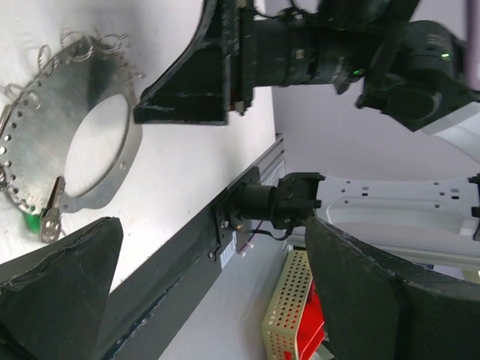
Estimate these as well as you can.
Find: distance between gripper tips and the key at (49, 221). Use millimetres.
roughly 158 millimetres

